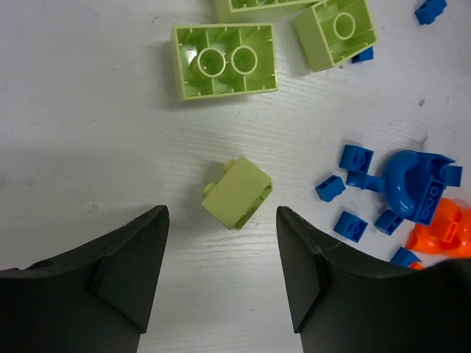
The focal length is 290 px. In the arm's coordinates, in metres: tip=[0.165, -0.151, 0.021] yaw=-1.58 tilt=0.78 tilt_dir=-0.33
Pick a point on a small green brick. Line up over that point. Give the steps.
Small green brick: at (221, 60)
Going straight down, the gripper lands at: (225, 211)
Error right in the image ≈ -0.003 m
Error up in the image ≈ 0.073 m
Image right, in the arm's axes = (cos(yaw), sin(yaw)) = (cos(-1.58), sin(-1.58)) = (-0.009, -1.000)
Image up, in the arm's axes = (-sin(yaw), cos(yaw)) = (1.000, -0.009)
Move = error right × image right + error up × image up = -0.003 × (-0.009, -1.000) + 0.073 × (1.000, -0.009) = (0.073, 0.002) m
New position = tip + move = (0.165, -0.151) + (0.073, 0.002) = (0.238, -0.149) m
Distance to move = √(0.073² + 0.002²) = 0.073 m
Lined up before the move (within 0.02 m)? 0.073 ≥ 0.02, so no
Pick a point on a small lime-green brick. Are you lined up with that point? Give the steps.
Small lime-green brick: at (232, 200)
Going straight down, the gripper lands at: (225, 211)
Error right in the image ≈ 0.003 m
Error up in the image ≈ 0.007 m
Image right, in the arm's axes = (cos(yaw), sin(yaw)) = (cos(-1.58), sin(-1.58)) = (-0.009, -1.000)
Image up, in the arm's axes = (-sin(yaw), cos(yaw)) = (1.000, -0.009)
Move = error right × image right + error up × image up = 0.003 × (-0.009, -1.000) + 0.007 × (1.000, -0.009) = (0.007, -0.003) m
New position = tip + move = (0.165, -0.151) + (0.007, -0.003) = (0.172, -0.154) m
Distance to move = √(0.007² + (-0.003)²) = 0.008 m
Lined up (within 0.02 m)? 0.008 < 0.02, so yes
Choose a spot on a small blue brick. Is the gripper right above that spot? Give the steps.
Small blue brick: at (350, 227)
Going straight down, the gripper lands at: (225, 211)
Error right in the image ≈ 0.090 m
Error up in the image ≈ -0.022 m
Image right, in the arm's axes = (cos(yaw), sin(yaw)) = (cos(-1.58), sin(-1.58)) = (-0.009, -1.000)
Image up, in the arm's axes = (-sin(yaw), cos(yaw)) = (1.000, -0.009)
Move = error right × image right + error up × image up = 0.090 × (-0.009, -1.000) + (-0.022) × (1.000, -0.009) = (-0.023, -0.090) m
New position = tip + move = (0.165, -0.151) + (-0.023, -0.090) = (0.142, -0.241) m
Distance to move = √((-0.023)² + (-0.090)²) = 0.093 m
Lined up (within 0.02 m)? 0.093 ≥ 0.02, so no
